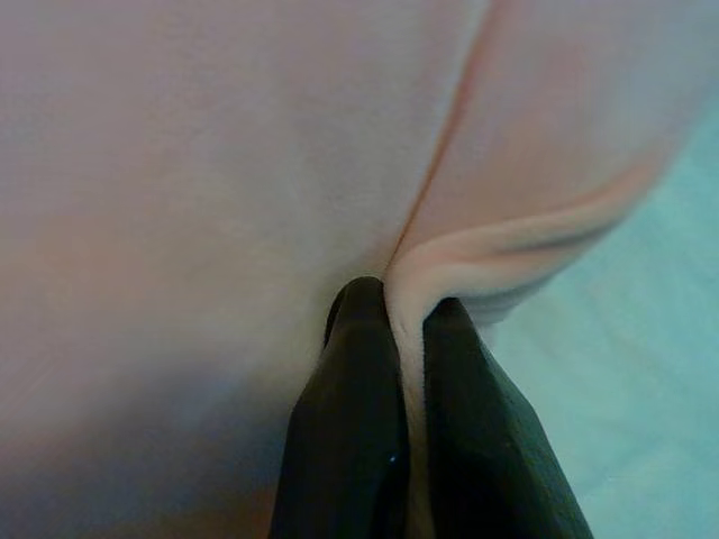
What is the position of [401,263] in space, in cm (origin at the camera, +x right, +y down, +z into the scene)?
(0.8, 0.0, 8.0)

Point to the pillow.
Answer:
[226,156]

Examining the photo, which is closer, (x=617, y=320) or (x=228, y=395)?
(x=228, y=395)

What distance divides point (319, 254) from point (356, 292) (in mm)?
13

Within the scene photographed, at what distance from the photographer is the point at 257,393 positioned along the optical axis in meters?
0.082

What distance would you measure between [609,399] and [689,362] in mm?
65

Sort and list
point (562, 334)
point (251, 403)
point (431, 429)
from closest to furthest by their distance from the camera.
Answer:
point (431, 429)
point (251, 403)
point (562, 334)

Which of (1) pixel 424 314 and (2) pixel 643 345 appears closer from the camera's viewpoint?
(1) pixel 424 314

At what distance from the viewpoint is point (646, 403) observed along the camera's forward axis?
24.6cm

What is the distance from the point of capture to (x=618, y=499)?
218 mm

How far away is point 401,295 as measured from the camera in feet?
0.246

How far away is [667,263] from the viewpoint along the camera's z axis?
11.56 inches

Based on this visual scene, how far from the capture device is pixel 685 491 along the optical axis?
0.748ft

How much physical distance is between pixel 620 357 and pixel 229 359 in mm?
247

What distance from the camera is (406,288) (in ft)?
0.249

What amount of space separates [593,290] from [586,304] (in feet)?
0.039

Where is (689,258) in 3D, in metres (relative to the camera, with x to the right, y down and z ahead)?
(0.220, -0.003, 0.300)

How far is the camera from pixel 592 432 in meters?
0.230
